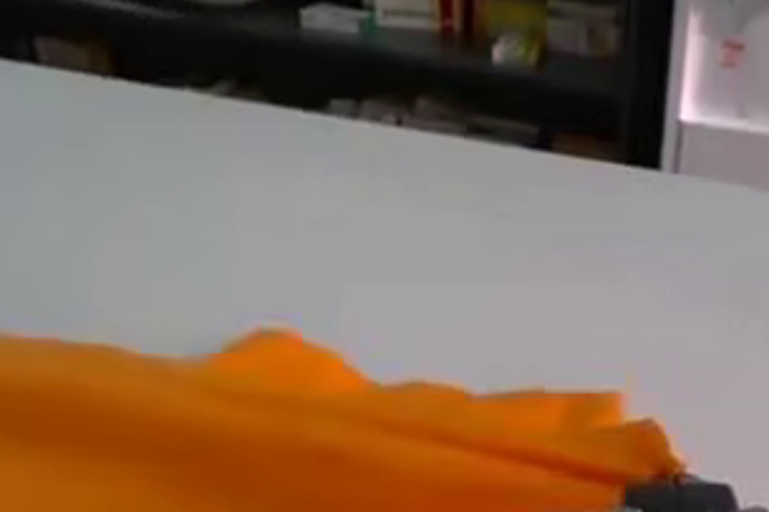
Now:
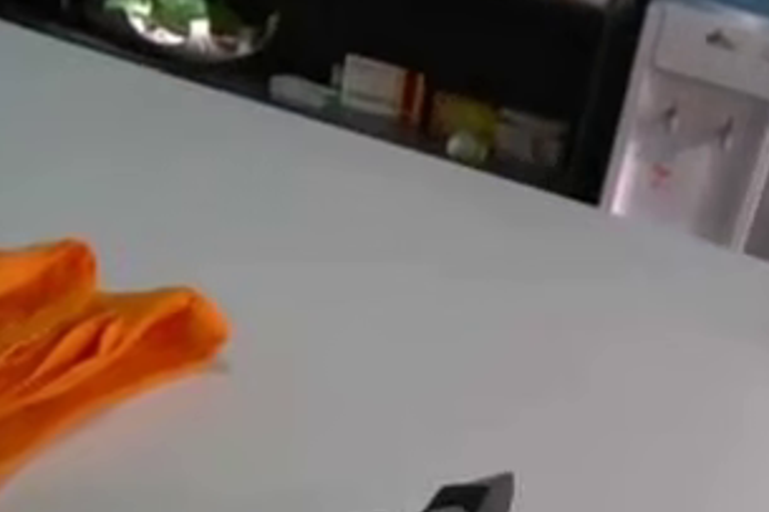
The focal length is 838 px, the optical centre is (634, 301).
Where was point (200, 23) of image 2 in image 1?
out of view
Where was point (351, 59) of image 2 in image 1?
out of view
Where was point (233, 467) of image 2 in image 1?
out of view
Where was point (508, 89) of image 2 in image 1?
out of view
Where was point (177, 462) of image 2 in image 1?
out of view
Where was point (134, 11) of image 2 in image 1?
out of view
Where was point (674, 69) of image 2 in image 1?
out of view
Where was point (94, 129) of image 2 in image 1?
out of view
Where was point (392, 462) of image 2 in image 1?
out of view
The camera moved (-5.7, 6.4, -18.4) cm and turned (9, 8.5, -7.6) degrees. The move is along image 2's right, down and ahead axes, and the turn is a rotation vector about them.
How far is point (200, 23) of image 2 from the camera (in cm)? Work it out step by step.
In image 1: out of view, so can't triangulate
Depth: about 174.9 cm
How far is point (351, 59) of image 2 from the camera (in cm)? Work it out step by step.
In image 1: out of view, so can't triangulate
Depth: about 185.0 cm
